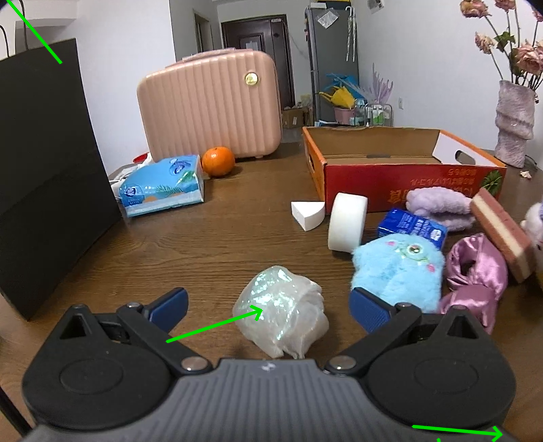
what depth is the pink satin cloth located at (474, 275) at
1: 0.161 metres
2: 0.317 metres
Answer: 1
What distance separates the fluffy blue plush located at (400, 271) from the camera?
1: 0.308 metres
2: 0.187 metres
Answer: 2
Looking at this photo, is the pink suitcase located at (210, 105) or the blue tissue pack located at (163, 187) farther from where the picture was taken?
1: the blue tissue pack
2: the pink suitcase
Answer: 2
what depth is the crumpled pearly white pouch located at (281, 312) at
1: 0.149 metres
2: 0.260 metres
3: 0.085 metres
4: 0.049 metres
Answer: 1
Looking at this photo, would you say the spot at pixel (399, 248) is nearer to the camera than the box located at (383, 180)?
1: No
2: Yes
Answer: 2
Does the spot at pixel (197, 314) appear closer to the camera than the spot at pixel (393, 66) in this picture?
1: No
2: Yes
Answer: 2
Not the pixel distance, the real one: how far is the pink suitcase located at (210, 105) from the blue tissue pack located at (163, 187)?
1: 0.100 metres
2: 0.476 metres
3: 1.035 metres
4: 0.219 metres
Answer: 4
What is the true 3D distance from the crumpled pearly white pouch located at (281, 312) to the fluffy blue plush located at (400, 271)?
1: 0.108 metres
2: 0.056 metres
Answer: 1
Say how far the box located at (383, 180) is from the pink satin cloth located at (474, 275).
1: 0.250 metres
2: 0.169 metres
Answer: 2
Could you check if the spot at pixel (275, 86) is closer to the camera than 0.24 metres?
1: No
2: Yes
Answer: 1
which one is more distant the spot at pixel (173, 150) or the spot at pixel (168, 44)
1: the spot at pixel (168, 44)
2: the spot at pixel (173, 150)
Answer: 1
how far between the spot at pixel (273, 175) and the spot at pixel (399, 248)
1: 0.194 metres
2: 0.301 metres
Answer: 2
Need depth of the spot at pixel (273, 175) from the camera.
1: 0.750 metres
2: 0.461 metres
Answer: 2
